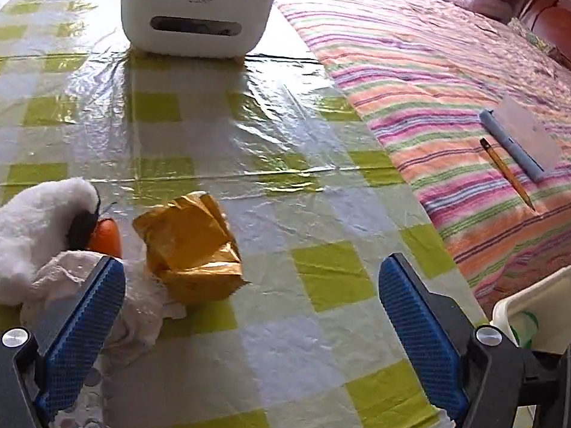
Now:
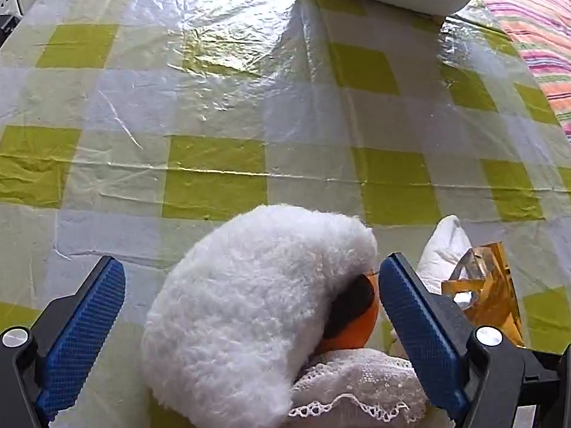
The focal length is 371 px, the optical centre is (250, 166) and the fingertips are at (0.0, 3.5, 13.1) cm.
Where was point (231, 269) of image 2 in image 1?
[9, 208]
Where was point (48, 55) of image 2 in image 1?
out of view
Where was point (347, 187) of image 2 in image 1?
[123, 184]
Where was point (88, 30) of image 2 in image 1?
out of view
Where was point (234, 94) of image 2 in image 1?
[54, 137]
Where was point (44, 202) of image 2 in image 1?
out of view
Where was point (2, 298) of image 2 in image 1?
out of view
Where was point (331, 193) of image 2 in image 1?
[110, 189]
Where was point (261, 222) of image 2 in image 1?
[33, 188]
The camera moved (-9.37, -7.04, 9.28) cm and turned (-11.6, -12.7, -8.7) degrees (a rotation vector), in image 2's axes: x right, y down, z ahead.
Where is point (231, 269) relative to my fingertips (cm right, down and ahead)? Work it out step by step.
Match in image 1: (9, 208)
Lens distortion: large, but it mostly cancels out here
Without the rotation = (9, 208) rotated by (11.6, 12.7, 8.7) degrees = (114, 105)
Disparity in y = 105 - 269 = -164 px
Pixels from centre = 105 - 166 = -61 px
Depth = (focal length × move down - pixels from centre × move ahead) / disparity = (371 × (-7.04) - (-61) × 9.28) / (-164) = (-2611.84 - (-566.08)) / (-164) = -2045.76 / (-164) = 12.5 cm
Right of the camera ≈ -0.7 cm
Down from the camera ≈ 3.6 cm
Offset = (right, down, depth) - fingertips = (-0.7, 3.6, 12.5) - (0.0, 3.5, 13.1) = (-0.7, 0.1, -0.6) cm
Between the fingers? yes
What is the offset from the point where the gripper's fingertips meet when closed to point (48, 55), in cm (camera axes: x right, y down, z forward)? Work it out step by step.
Match in image 1: out of view, so can't triangulate
Depth ≈ 24.6 cm
Right of the camera ≈ -15.6 cm
Down from the camera ≈ -8.5 cm
Offset = (right, down, depth) - fingertips = (-15.6, -8.5, 24.6) - (0.0, 3.5, 13.1) = (-15.6, -12.0, 11.5) cm
Between the fingers? no
